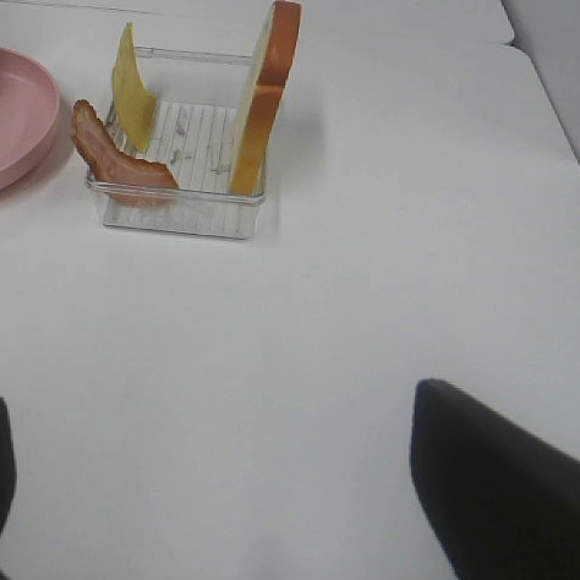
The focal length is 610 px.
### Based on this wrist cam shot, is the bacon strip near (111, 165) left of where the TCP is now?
Yep.

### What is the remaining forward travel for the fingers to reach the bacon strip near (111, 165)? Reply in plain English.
The approach depth from the fingertips to the bacon strip near (111, 165) is about 14.4 inches.

